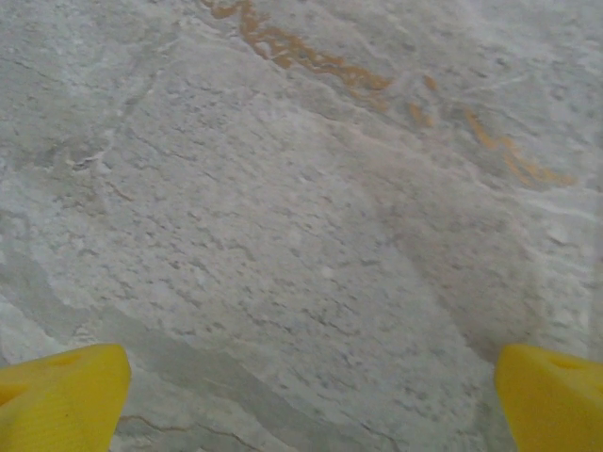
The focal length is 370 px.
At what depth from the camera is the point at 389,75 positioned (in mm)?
104

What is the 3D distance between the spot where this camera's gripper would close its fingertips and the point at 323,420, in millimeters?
22

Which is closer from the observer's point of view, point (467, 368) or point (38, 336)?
point (467, 368)

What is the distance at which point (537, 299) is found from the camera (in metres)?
0.10

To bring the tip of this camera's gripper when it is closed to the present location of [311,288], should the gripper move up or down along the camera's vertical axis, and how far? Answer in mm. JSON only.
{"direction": "up", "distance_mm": 17}

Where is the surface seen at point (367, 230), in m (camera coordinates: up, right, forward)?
(-0.001, 0.017, 0.103)

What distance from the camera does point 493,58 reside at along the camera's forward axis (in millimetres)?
100

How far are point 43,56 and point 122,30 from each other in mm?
30

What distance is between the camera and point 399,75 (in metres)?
0.10

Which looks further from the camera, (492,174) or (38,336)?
(38,336)

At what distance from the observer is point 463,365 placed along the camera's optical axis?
0.320 ft

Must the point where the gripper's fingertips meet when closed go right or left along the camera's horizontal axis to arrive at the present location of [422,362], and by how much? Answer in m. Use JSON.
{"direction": "right", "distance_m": 0.030}

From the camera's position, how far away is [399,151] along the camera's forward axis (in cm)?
10.3

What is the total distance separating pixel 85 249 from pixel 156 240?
2.5 centimetres

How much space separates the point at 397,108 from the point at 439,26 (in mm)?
26

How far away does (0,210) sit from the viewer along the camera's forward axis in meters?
0.12

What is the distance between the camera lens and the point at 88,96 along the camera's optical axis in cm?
12.0

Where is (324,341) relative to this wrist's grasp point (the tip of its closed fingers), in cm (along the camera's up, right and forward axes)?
(0.3, 0.4, 1.1)

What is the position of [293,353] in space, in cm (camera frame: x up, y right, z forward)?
(-3.6, -0.4, 10.5)

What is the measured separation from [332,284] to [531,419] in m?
0.06

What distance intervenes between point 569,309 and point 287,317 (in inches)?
2.91

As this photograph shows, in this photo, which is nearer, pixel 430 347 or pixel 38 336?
pixel 430 347

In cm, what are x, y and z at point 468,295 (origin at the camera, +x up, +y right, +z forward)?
(-1.8, 4.3, 9.8)

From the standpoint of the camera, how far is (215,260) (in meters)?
0.11
